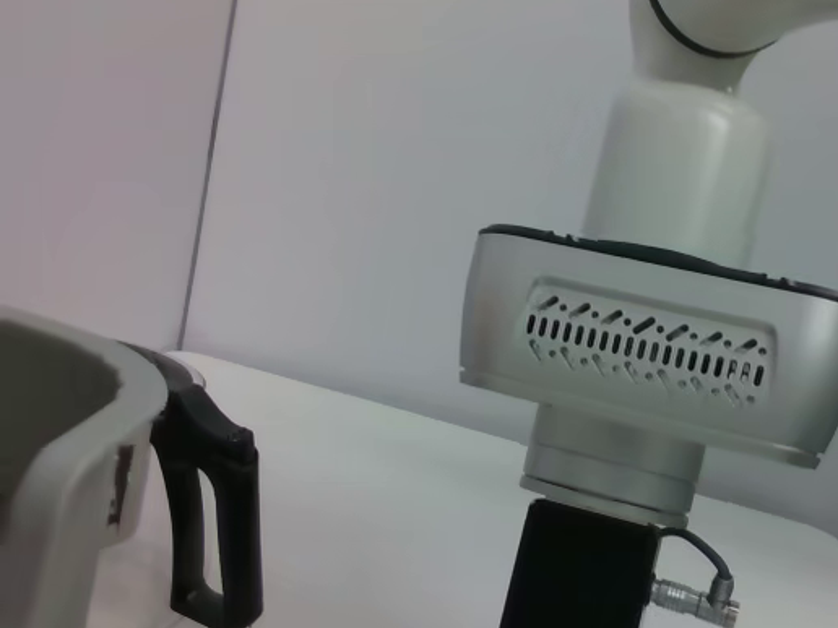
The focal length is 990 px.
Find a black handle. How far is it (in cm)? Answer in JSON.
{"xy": [203, 518], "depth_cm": 44.6}
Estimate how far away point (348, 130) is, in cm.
79.1
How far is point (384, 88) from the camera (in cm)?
78.0
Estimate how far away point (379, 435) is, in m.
0.765
